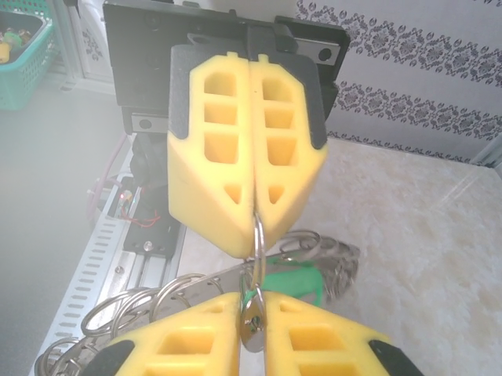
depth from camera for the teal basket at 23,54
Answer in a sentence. From the look of it, the teal basket at 23,54 is 50.2 centimetres from the camera.
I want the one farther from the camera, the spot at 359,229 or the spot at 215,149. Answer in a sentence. In this photo, of the spot at 359,229 and the spot at 215,149, the more distant one is the spot at 359,229.
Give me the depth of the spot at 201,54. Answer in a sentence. The distance from the camera to the spot at 201,54 is 10.2 centimetres.
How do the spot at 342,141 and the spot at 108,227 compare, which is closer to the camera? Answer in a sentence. The nearer to the camera, of the spot at 342,141 and the spot at 108,227, is the spot at 108,227.
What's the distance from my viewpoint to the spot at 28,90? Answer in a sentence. The camera is separated from the spot at 28,90 by 56.3 centimetres.
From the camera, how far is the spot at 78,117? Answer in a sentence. The z-distance from the camera to the spot at 78,117 is 58.0 centimetres.
